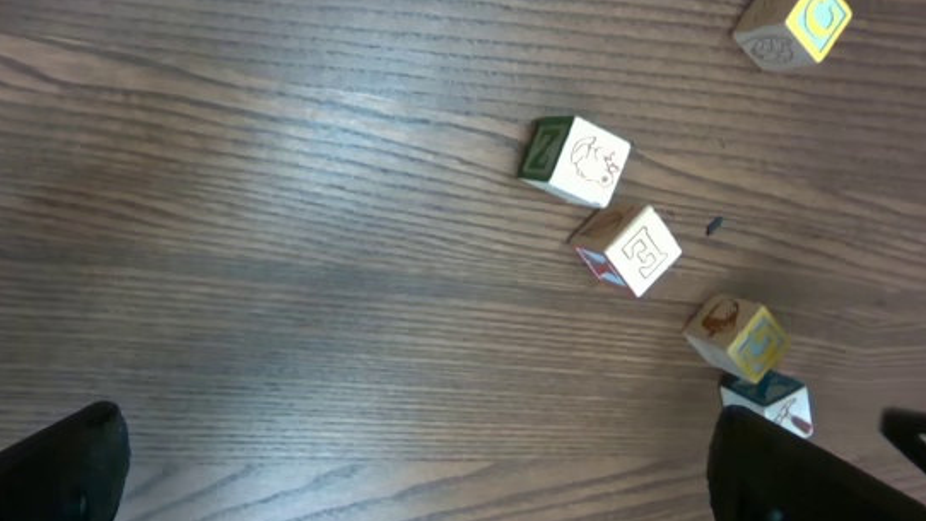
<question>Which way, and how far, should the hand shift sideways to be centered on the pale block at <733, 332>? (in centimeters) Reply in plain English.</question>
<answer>The horizontal offset in the image from the tool tip to the pale block at <733, 332> is 16.0 cm right.</answer>
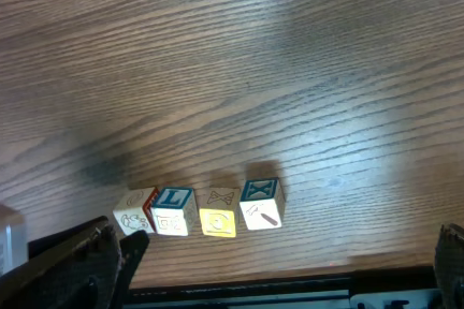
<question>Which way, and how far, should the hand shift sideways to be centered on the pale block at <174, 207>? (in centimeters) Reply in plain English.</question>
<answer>The horizontal offset in the image from the tool tip to the pale block at <174, 207> is 8.7 cm left.</answer>
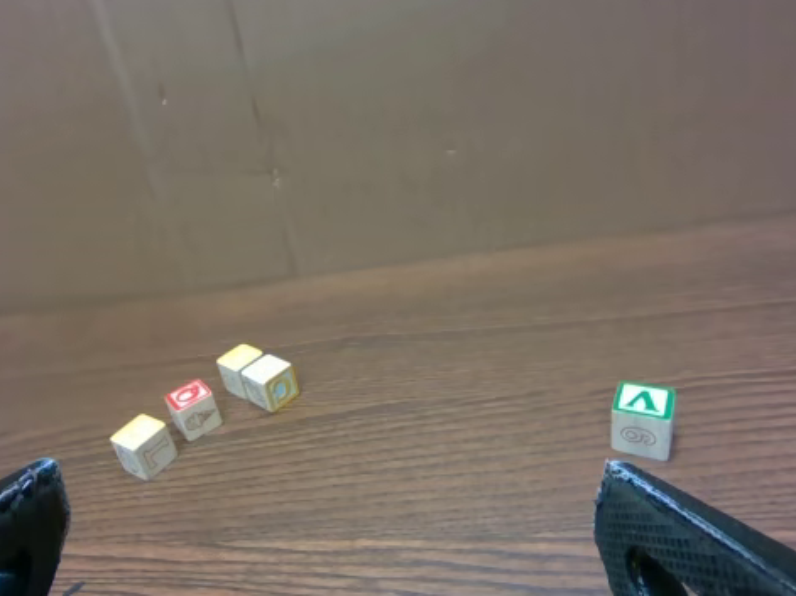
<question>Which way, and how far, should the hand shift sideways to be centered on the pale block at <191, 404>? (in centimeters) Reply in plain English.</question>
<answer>The horizontal offset in the image from the tool tip to the pale block at <191, 404> is 10.4 cm left.</answer>
